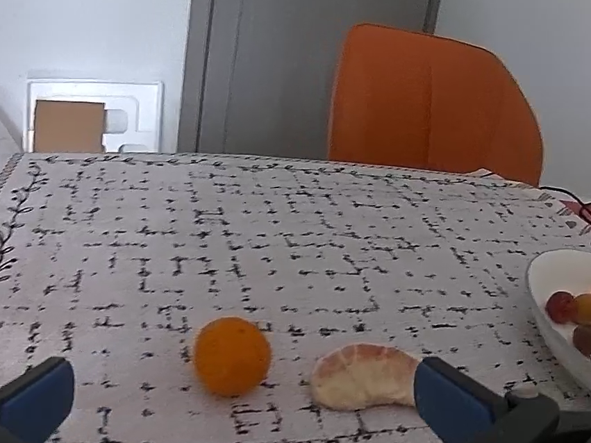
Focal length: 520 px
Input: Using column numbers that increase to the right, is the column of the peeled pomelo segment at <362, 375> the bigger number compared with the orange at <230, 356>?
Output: yes
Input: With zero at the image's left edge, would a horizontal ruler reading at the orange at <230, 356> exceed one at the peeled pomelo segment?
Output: no
